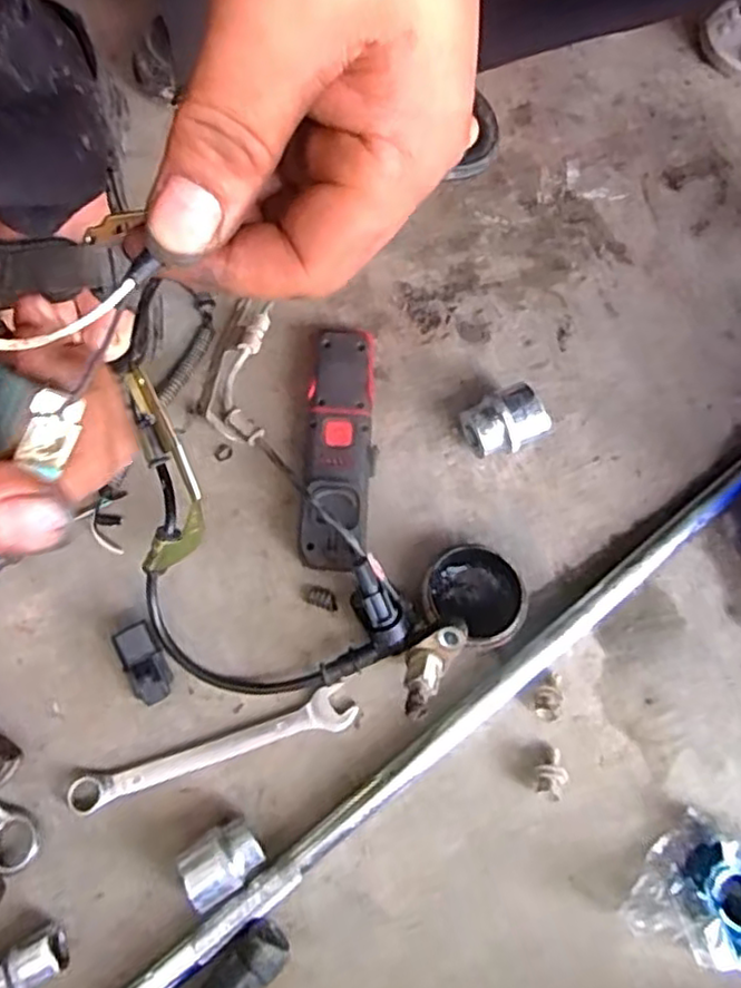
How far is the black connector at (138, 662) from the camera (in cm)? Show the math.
Edges: (127, 623), (159, 702)
Physical span across the line of sight ~ 4.7 cm
Span in the image = sqrt((159 - 127)**2 + (702 - 623)**2) = 85 px
Focal length ~ 730 px
Distance = focal length * physical span / span in the image = 730 * 4.7 / 85 = 40.4 cm
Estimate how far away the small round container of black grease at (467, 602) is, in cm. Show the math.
Edges: (473, 543), (473, 648)
Physical span across the line of sight ~ 6.0 cm
Span in the image = 648 - 543 = 105 px
Distance = focal length * physical span / span in the image = 730 * 6.0 / 105 = 41.7 cm
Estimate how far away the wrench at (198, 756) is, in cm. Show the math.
Edges: (64, 796), (355, 702)
Physical span across the line of sight ~ 16.5 cm
Span in the image = sqrt((355 - 64)**2 + (796 - 702)**2) = 306 px
Distance = focal length * physical span / span in the image = 730 * 16.5 / 306 = 39.4 cm
